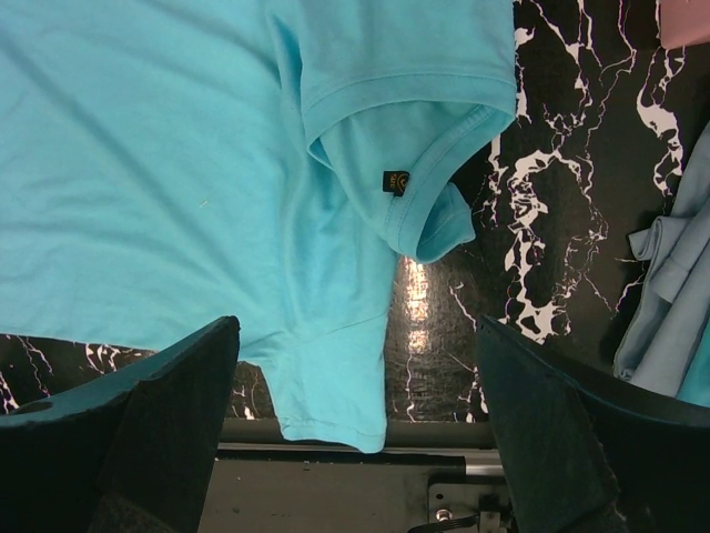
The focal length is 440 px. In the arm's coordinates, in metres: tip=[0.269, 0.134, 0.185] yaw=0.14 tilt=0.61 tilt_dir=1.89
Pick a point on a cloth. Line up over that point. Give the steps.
Cloth: pixel (659, 344)
Spot straight below the gripper: (385, 239)
Gap right in the image ≈ 0.187 m
Gap up in the image ≈ -0.070 m
Image right, in the arm's axes = (cos(yaw), sin(yaw)) = (cos(0.14), sin(0.14)) = (0.990, 0.140)
Image up, in the arm's axes = (-sin(yaw), cos(yaw)) = (-0.140, 0.990)
Move = gap right × image right + gap up × image up = 0.187 × (0.990, 0.140) + (-0.070) × (-0.140, 0.990) = (0.195, -0.043) m
New position = tip + move = (0.269, 0.134) + (0.195, -0.043) = (0.464, 0.091) m
Distance to move = √(0.195² + (-0.043)²) = 0.200 m
Lined up to begin with (within 0.02 m)? 0.200 ≥ 0.02, so no
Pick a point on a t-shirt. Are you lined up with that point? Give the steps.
T-shirt: pixel (201, 150)
Spot straight below the gripper: (385, 239)
Gap right in the image ≈ -0.133 m
Gap up in the image ≈ 0.059 m
Image right, in the arm's axes = (cos(yaw), sin(yaw)) = (cos(0.14), sin(0.14)) = (0.990, 0.140)
Image up, in the arm's axes = (-sin(yaw), cos(yaw)) = (-0.140, 0.990)
Move = gap right × image right + gap up × image up = -0.133 × (0.990, 0.140) + 0.059 × (-0.140, 0.990) = (-0.140, 0.040) m
New position = tip + move = (0.269, 0.134) + (-0.140, 0.040) = (0.129, 0.174) m
Distance to move = √((-0.140)² + 0.040²) = 0.146 m
Lined up (within 0.02 m)? 0.146 ≥ 0.02, so no
